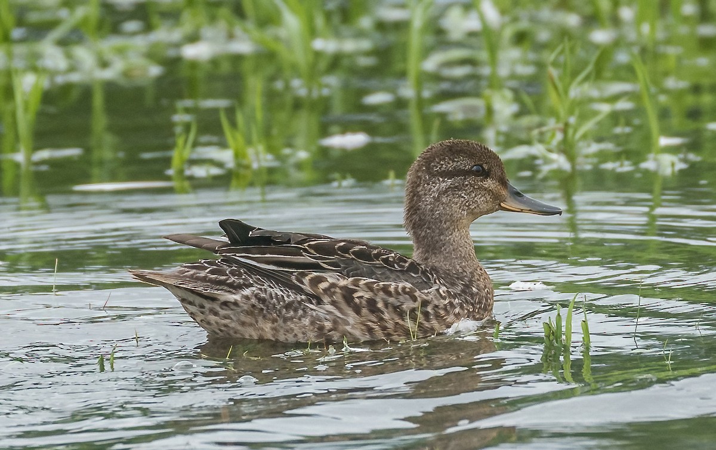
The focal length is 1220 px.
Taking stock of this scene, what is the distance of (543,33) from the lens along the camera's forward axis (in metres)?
16.1

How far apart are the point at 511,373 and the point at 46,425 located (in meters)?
2.10

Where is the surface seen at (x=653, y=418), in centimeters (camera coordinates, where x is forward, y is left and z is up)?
(502, -121, -79)

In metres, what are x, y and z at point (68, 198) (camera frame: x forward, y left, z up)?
(9.75, 2.31, 0.21)

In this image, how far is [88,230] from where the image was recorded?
28.7 feet

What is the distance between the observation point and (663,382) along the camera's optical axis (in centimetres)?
542

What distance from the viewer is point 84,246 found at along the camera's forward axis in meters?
8.34

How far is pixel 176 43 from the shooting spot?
55.8 feet

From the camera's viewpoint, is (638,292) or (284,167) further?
(284,167)

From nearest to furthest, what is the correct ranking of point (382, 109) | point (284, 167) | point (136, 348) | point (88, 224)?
point (136, 348), point (88, 224), point (284, 167), point (382, 109)

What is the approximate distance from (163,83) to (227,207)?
18.4 feet

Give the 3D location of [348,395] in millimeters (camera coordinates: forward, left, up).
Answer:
(5359, 43, -750)

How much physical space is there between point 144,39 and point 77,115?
3.92 m

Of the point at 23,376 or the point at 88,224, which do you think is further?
the point at 88,224

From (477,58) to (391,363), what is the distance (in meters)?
9.44

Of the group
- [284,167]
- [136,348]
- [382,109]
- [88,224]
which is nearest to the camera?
[136,348]

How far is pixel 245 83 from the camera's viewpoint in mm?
14312

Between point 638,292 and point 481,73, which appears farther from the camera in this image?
point 481,73

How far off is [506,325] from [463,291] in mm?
341

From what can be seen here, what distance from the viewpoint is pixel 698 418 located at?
4996 millimetres

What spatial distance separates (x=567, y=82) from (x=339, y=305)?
4052 mm

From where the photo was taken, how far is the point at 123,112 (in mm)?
13289

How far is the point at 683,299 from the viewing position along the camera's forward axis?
6.84 metres
